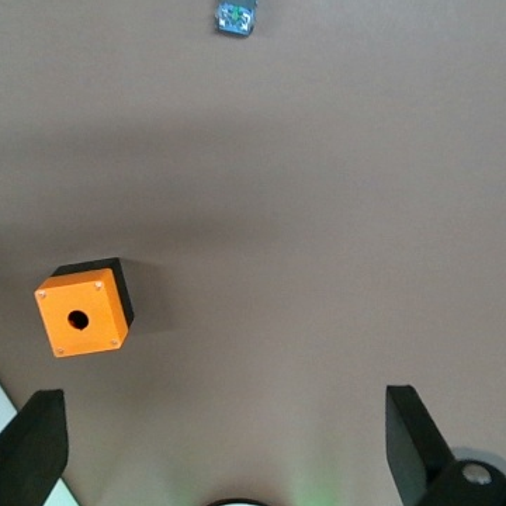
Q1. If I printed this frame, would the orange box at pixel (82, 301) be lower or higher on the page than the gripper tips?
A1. Higher.

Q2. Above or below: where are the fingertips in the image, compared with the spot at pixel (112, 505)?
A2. Above.

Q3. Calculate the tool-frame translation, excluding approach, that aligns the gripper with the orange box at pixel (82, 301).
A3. 7 inches left, 3 inches down.

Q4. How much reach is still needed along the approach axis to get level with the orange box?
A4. Approximately 15 inches.

